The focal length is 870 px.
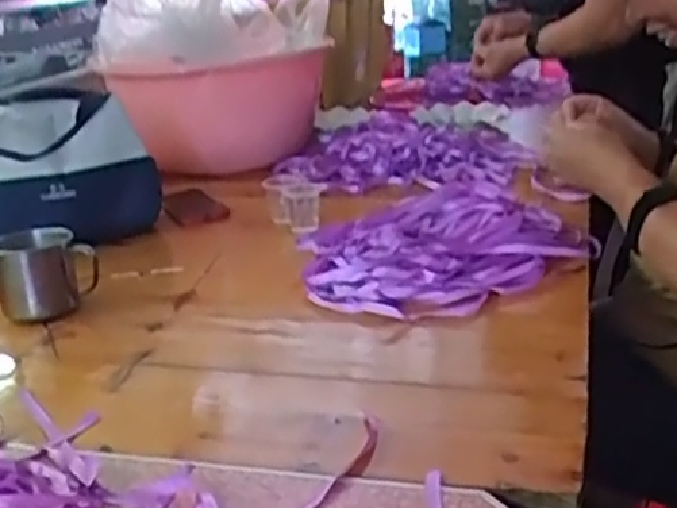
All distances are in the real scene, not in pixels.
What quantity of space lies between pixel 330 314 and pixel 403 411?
0.708ft

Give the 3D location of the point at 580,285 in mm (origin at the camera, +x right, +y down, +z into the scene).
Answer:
(235, 31, 846)

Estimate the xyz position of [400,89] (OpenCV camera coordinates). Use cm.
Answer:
(16.2, -42.7, 226.7)

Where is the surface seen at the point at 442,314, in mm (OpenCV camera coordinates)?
(100, 58, 840)

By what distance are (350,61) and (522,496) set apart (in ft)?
5.488

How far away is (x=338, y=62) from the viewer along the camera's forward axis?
2.058 meters

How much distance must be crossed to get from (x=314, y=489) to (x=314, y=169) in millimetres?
901

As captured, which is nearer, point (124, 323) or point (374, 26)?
point (124, 323)

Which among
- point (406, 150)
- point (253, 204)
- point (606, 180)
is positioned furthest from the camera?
point (406, 150)

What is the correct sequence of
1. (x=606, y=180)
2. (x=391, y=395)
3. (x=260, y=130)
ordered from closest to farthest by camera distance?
1. (x=391, y=395)
2. (x=606, y=180)
3. (x=260, y=130)

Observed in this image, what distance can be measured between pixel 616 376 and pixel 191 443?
17.89 inches

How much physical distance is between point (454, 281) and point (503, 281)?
5.1 cm

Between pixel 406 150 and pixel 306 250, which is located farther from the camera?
pixel 406 150

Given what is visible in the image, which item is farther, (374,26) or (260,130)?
(374,26)

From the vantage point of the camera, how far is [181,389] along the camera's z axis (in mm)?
708

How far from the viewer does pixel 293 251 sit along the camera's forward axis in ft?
3.353

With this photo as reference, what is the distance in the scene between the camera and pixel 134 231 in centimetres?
120.6

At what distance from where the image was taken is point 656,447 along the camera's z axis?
2.919 ft

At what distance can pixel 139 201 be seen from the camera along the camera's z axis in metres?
1.177

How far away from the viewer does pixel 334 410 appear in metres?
0.678

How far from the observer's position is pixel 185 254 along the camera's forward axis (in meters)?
1.132

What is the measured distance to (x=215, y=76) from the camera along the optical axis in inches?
57.33

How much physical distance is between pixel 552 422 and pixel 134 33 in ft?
3.156
